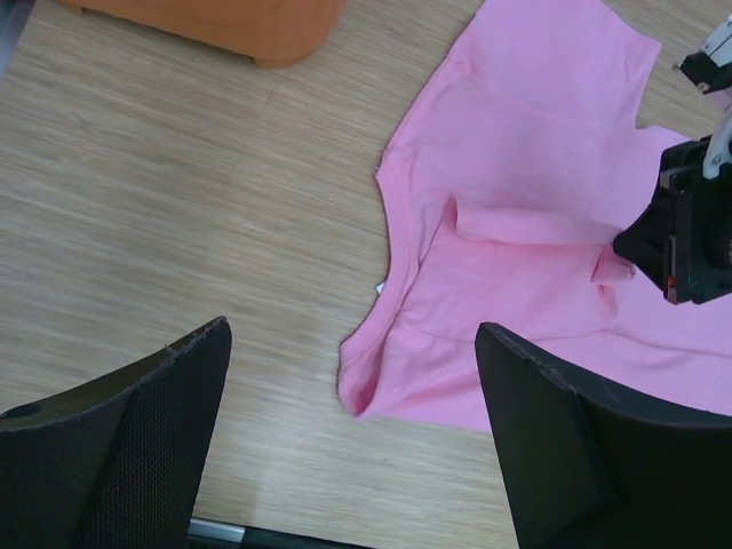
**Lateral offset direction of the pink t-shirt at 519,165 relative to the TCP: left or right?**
right

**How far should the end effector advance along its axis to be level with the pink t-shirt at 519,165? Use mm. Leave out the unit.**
263

